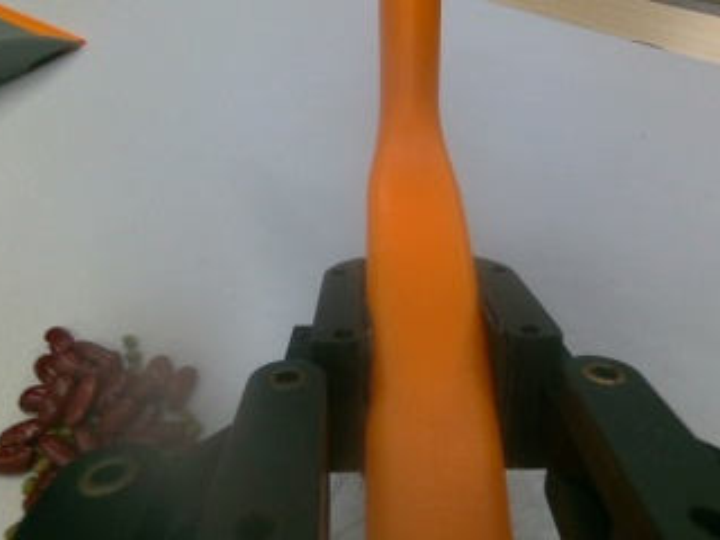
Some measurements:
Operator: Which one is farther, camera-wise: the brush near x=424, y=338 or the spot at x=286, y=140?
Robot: spot at x=286, y=140
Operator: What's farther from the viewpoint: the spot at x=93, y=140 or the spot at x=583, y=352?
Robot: spot at x=93, y=140
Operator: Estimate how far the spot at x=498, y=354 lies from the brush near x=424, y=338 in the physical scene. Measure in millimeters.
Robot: 13
